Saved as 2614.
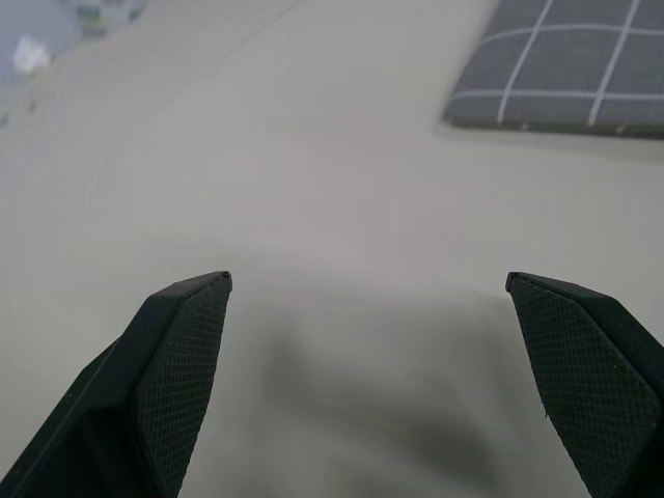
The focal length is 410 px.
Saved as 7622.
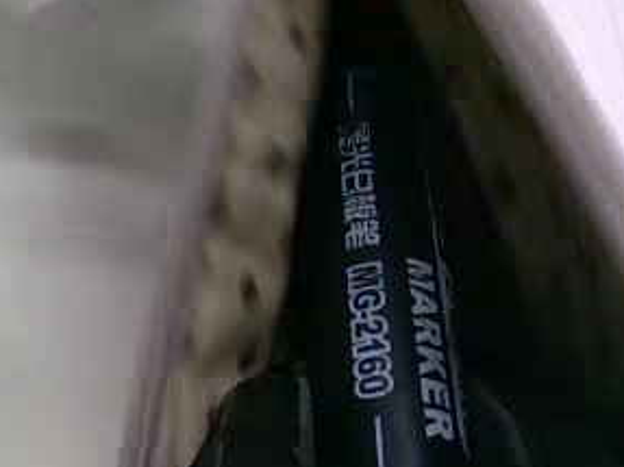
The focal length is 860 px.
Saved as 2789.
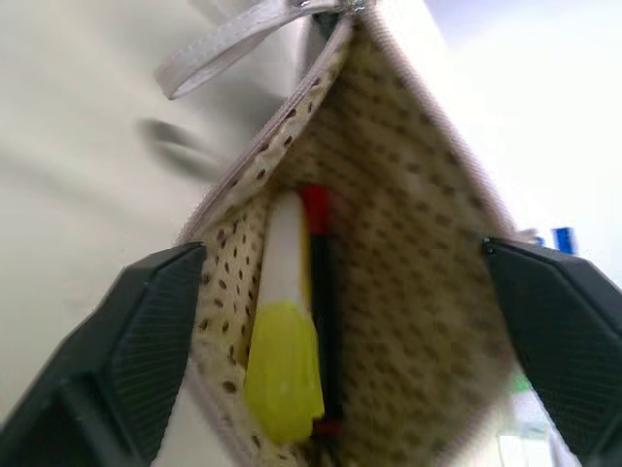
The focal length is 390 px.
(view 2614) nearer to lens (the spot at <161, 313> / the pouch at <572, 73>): spot at <161, 313>
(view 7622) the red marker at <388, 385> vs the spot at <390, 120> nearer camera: red marker at <388, 385>
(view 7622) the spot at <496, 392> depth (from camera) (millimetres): 84
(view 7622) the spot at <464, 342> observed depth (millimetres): 93
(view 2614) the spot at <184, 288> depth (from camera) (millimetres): 82
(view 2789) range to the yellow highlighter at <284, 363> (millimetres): 107
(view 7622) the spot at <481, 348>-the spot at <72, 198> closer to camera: spot at <481, 348>
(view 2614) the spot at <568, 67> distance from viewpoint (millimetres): 175
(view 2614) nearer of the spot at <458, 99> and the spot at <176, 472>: spot at <176, 472>
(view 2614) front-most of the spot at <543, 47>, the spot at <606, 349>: spot at <606, 349>
